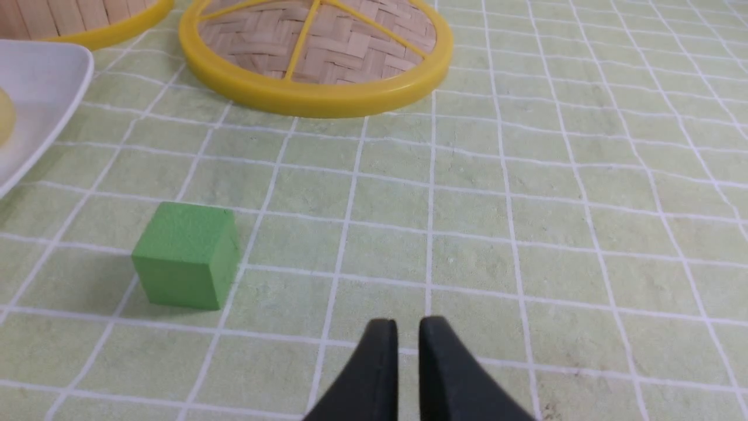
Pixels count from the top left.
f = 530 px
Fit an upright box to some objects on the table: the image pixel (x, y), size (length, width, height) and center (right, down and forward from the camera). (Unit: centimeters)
green cube: [186, 255]; [3.6, 3.3, 3.4]; [-8.3, 2.3, 24.8] cm

